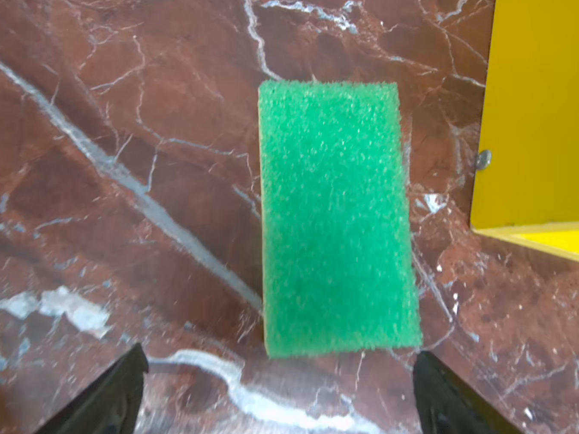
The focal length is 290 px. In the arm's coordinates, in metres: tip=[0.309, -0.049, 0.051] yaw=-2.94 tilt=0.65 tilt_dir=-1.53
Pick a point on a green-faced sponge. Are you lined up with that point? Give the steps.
Green-faced sponge: at (335, 215)
Spot straight below the gripper: (267, 348)
Error right in the picture ~ 0.030 m
Error up in the picture ~ 0.052 m
Picture right, in the arm's axes = (cos(yaw), sin(yaw)) = (cos(-2.94), sin(-2.94)) = (-0.980, -0.200)
Picture up, in the arm's axes = (-sin(yaw), cos(yaw)) = (0.200, -0.980)
Move = error right * picture right + error up * picture up = 0.030 * (-0.980, -0.200) + 0.052 * (0.200, -0.980) = (-0.019, -0.057) m
Target = tip + move = (0.309, -0.049) + (-0.019, -0.057) = (0.290, -0.106) m
Distance to move = sqrt((-0.019)**2 + (-0.057)**2) = 0.060 m
Lined up (within 0.02 m)? 0.060 >= 0.02, so no
